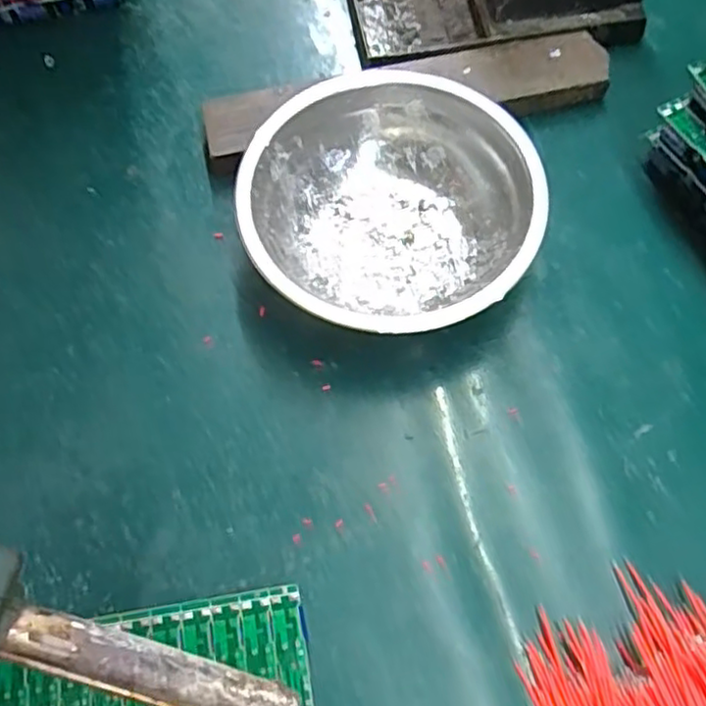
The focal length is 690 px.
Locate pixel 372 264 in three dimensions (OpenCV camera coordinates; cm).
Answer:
(0.9, -4.1, 32.0)

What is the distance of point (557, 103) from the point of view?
1.143ft

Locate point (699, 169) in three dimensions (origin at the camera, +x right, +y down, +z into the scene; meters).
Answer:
(0.152, -0.080, 0.303)

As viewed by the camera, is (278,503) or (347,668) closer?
(347,668)

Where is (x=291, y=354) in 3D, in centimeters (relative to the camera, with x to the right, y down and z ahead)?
(-2.7, 0.1, 30.5)

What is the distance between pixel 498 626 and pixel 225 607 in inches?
4.01

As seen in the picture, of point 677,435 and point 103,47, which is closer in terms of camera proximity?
point 677,435

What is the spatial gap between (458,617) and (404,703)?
0.036m

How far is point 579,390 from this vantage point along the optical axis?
298 millimetres

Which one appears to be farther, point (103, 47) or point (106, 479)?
point (103, 47)

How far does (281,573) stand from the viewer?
0.268m

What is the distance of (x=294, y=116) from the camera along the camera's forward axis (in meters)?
0.314

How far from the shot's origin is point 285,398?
299 millimetres

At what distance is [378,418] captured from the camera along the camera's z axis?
0.295 metres

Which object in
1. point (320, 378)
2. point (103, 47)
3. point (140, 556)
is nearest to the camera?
point (140, 556)

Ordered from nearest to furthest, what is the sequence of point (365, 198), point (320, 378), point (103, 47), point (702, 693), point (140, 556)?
1. point (702, 693)
2. point (140, 556)
3. point (320, 378)
4. point (365, 198)
5. point (103, 47)

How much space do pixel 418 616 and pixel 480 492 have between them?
54 millimetres

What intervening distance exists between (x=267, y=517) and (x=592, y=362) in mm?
154

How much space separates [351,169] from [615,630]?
23.0 centimetres

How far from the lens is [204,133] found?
344 mm

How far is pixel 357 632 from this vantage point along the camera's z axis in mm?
259

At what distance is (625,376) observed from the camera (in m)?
0.300

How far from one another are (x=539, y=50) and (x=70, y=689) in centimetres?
35.1
